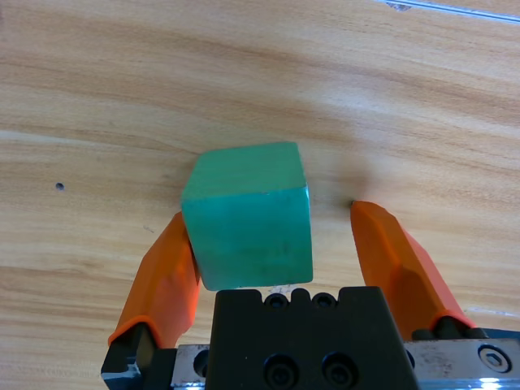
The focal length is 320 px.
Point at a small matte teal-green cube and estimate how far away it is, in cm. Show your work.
Position in the image: (244, 201)
Edge pixels: (185, 223), (309, 210)
Apparent size = √((309 - 185)² + (223 - 210)²) = 125 px
True size ≈ 4.0 cm
Distance from the camera = focal length · true size / apparent size = 320 · 4.0 / 125 = 10.2 cm
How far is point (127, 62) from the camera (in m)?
0.117
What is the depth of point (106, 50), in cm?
11.5
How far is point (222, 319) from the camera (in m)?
0.074
